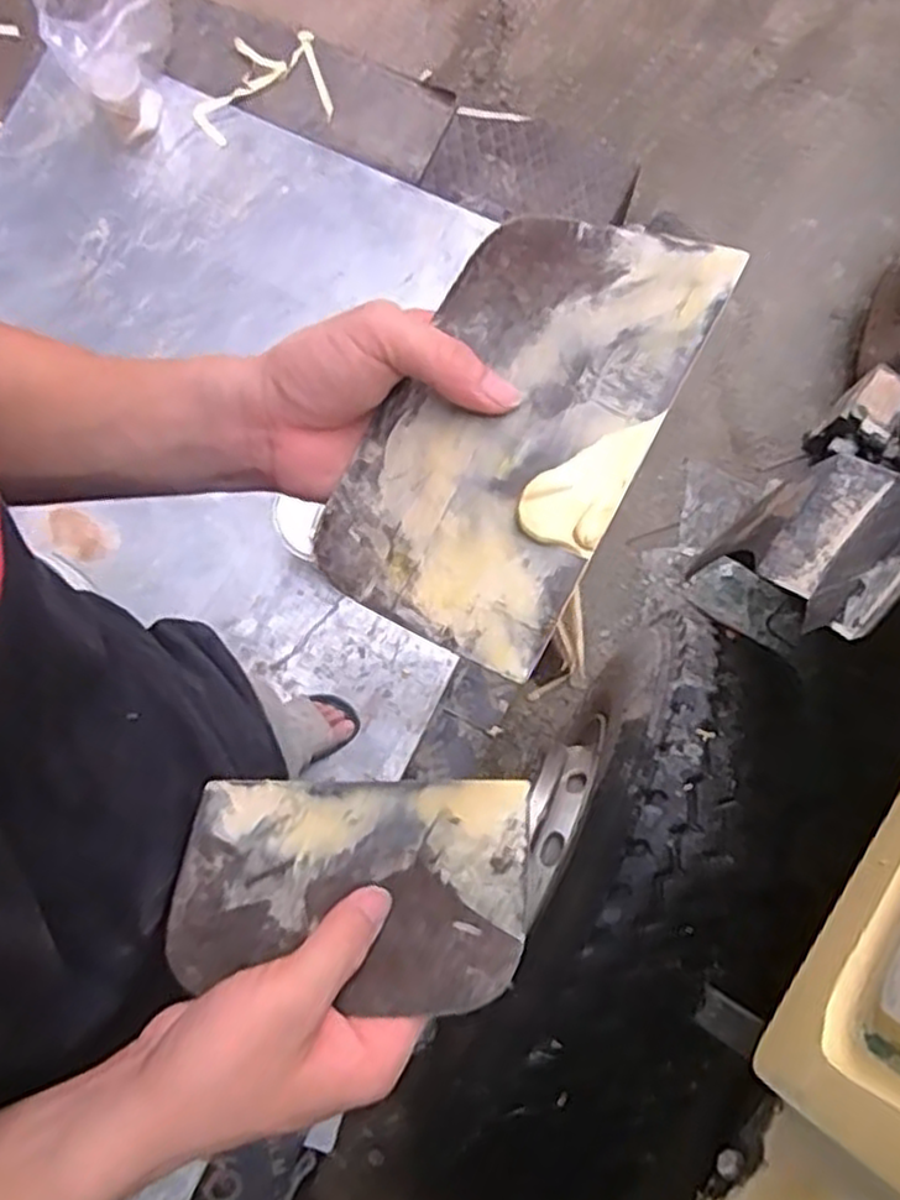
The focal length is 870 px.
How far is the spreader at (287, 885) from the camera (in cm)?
38.1
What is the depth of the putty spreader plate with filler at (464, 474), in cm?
34.7
